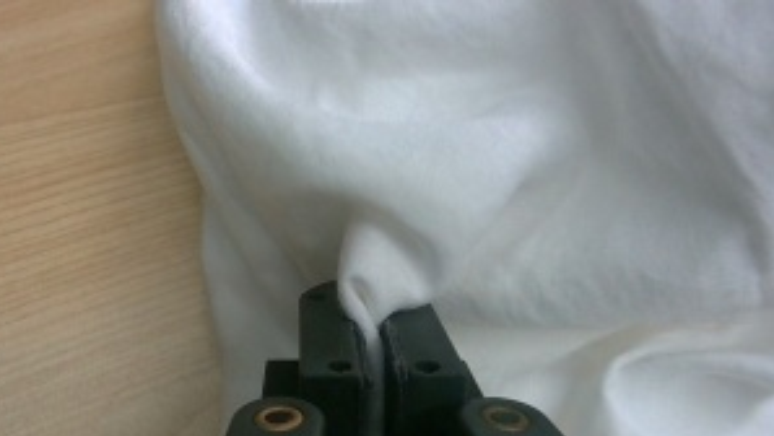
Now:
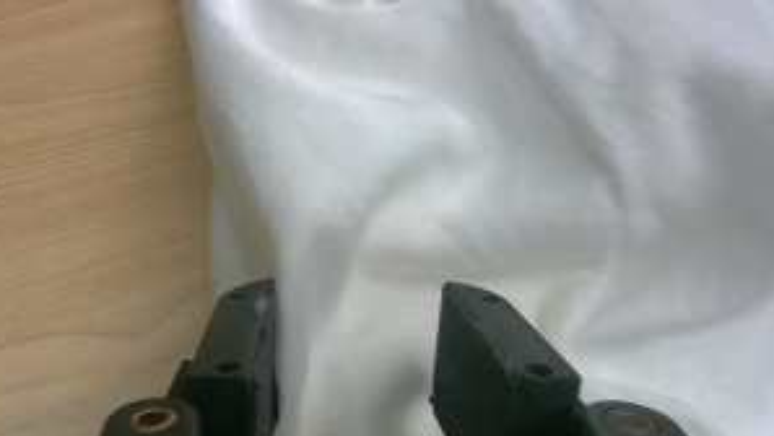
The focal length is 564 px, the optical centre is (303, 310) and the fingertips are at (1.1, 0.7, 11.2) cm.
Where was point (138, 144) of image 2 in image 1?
[121, 186]
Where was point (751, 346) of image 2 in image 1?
out of view
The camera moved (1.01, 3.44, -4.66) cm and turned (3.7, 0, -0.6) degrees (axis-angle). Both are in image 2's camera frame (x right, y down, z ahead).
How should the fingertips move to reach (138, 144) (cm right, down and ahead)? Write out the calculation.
Match in image 1: (121, 186)
Lens distortion: small
With the camera's turn undone = (121, 186) rotated by (-3.7, 0, 0.6) degrees = (124, 222)
Disparity in y = 222 - 144 = 78 px
Pixels from centre = 222 - 310 = -88 px
Depth = (focal length * move down - pixels from centre * move ahead) / disparity = (564 * 3.44 - (-88) * (-4.66)) / 78 = (1940.16 - 410.08) / 78 = 1530.08 / 78 = 19.6 cm
Right of the camera = (x - centre x) * depth / focal length = (138 - 303) * 19.6 / 564 = -5.7 cm
Down from the camera = (y - centre y) * depth / focal length = (144 - 310) * 19.6 / 564 = -5.8 cm
Offset = (right, down, depth) - fingertips = (-5.7, -5.8, 19.6) - (1.1, 0.7, 11.2) = (-6.8, -6.5, 8.4) cm
Between the fingers? no
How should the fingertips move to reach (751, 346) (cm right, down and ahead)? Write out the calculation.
Match in image 1: out of view, so can't triangulate
Depth by eye: about 16.1 cm
Right of the camera = (x - centre x) * depth / focal length = (751 - 303) * 16.1 / 564 = 12.8 cm
Down from the camera = (y - centre y) * depth / focal length = (346 - 310) * 16.1 / 564 = 1.0 cm
Offset = (right, down, depth) - fingertips = (12.8, 1.0, 16.1) - (1.1, 0.7, 11.2) = (11.7, 0.3, 4.9) cm
Between the fingers? no
